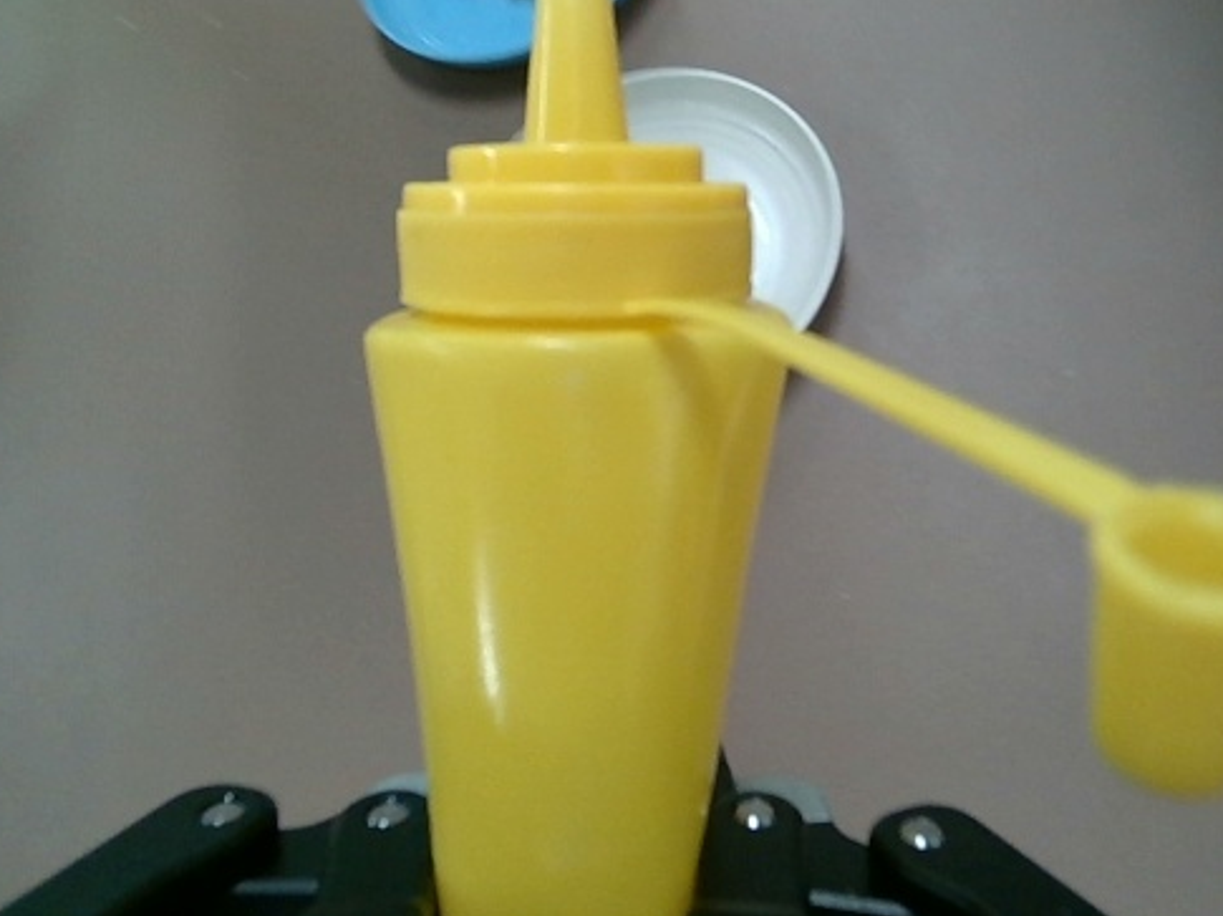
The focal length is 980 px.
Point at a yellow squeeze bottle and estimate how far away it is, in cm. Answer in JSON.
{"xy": [573, 440], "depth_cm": 9.3}
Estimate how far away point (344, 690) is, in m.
0.470
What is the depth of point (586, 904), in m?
0.105
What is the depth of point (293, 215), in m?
0.585
